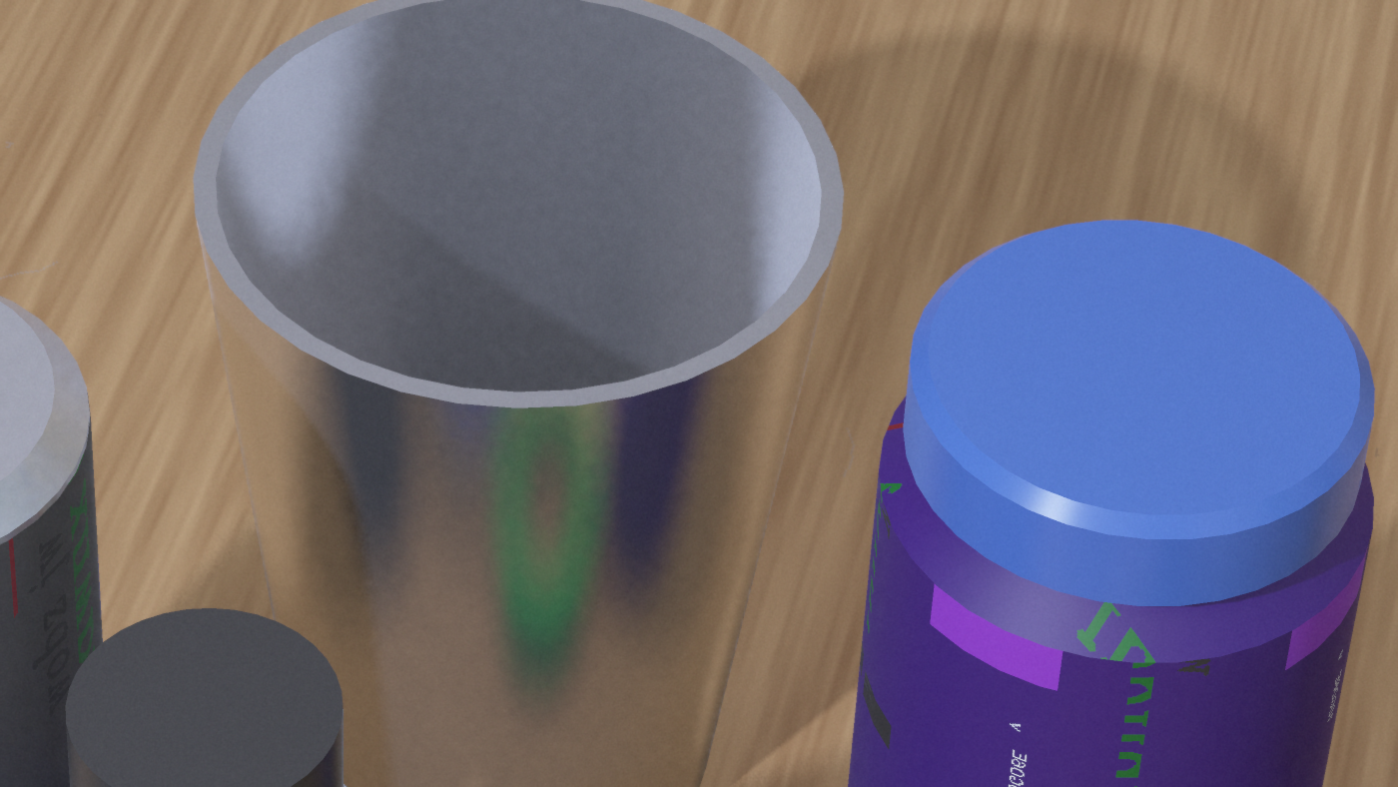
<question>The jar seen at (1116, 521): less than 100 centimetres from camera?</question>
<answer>yes</answer>
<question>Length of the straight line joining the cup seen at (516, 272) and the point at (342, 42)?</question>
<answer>5.1 centimetres</answer>
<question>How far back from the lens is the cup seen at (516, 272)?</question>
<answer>72.1 centimetres</answer>
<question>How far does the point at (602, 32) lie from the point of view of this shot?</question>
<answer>69.5 centimetres</answer>
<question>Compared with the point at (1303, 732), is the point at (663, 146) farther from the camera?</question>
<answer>yes</answer>
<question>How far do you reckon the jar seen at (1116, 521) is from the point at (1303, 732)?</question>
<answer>5.0 centimetres</answer>
